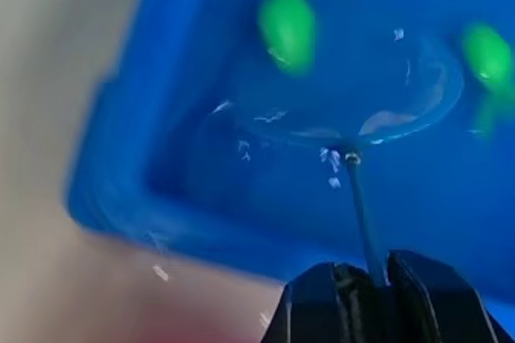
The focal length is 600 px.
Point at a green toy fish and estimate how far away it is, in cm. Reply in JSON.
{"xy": [489, 55], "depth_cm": 21.2}
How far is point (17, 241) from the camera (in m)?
0.182
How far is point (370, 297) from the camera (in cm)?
7.8
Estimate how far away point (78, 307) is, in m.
0.191
